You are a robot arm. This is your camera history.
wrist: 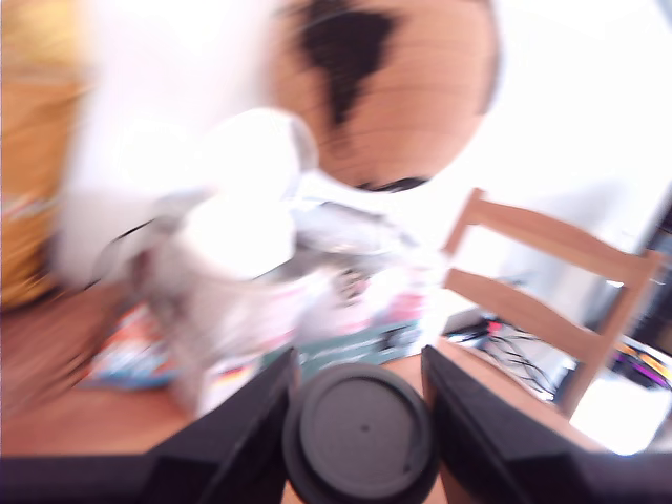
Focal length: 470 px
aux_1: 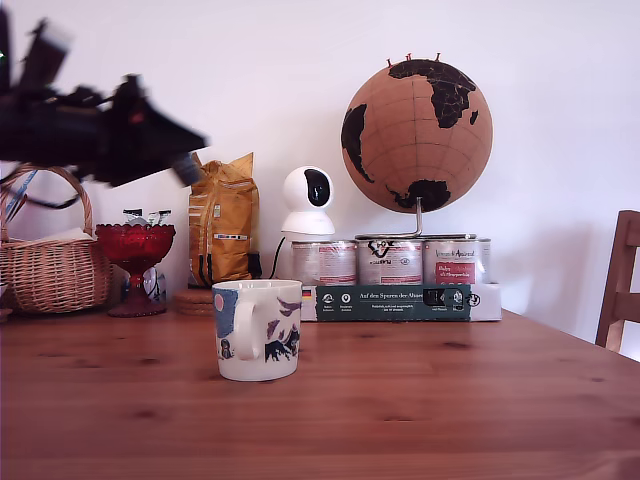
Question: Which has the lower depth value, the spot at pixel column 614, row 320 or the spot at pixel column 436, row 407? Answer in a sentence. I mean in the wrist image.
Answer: Of the spot at pixel column 614, row 320 and the spot at pixel column 436, row 407, the lower depth value goes to the spot at pixel column 436, row 407.

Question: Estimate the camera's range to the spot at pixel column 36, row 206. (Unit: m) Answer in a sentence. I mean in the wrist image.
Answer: From the lens, the spot at pixel column 36, row 206 is about 0.396 m away.

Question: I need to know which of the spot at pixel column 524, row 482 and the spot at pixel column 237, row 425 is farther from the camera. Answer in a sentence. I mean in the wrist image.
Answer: Of the spot at pixel column 524, row 482 and the spot at pixel column 237, row 425, the more remote from the camera is the spot at pixel column 237, row 425.

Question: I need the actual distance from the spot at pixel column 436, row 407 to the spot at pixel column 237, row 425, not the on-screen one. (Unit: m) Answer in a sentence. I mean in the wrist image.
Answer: The actual distance between the spot at pixel column 436, row 407 and the spot at pixel column 237, row 425 is close to 0.045 m.

